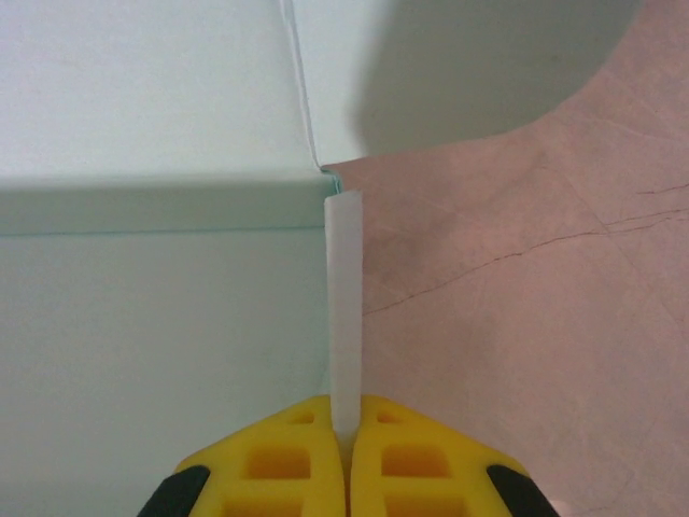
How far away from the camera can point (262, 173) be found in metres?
0.115

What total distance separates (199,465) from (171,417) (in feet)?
0.220

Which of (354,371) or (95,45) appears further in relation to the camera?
(95,45)

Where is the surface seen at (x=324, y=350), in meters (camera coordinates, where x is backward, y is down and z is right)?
(-0.119, 0.025, -0.004)

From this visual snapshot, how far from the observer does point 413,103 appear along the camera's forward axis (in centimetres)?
11.3

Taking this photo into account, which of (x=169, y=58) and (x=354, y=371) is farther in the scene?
(x=169, y=58)

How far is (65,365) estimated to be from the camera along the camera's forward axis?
4.99 inches

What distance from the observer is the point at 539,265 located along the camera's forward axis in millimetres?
112

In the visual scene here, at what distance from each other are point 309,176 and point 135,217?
5.2 centimetres

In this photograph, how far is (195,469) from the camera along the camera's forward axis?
0.208 feet

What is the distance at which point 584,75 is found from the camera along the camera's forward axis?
10.9cm

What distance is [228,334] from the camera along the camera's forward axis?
4.78 inches

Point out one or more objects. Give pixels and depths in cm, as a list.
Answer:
- paper box [141,324]: 12.4 cm
- tabletop [517,270]: 11.3 cm

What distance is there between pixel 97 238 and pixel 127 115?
0.037 m

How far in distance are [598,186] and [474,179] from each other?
0.104 feet

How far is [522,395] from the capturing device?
0.114 meters

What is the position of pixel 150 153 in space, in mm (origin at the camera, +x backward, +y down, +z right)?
(-118, -30, -53)
